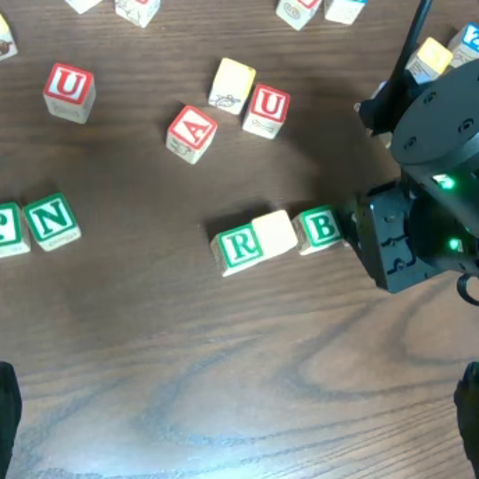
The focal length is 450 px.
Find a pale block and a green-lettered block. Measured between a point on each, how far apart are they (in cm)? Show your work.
Pale block: at (236, 75), depth: about 37.6 cm
Green-lettered block: at (50, 219), depth: about 31.6 cm
Offset in the image plane: about 17.7 cm
Depth offset = 37.6 - 31.6 = 6.0 cm
Straight-line distance = sqrt(offset in the image plane^2 + depth offset^2) = sqrt(17.7^2 + 6.0^2) = 18.7 cm
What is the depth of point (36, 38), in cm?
38.1
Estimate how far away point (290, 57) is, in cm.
43.0
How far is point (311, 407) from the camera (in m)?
0.35
